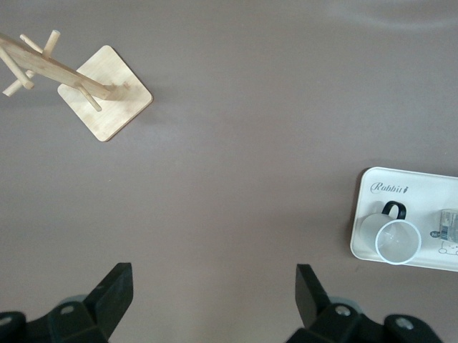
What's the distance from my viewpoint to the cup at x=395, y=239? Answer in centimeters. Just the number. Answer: 64.1
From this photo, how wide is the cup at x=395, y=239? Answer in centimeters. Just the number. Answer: 9.6
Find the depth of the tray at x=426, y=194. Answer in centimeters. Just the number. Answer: 64.6
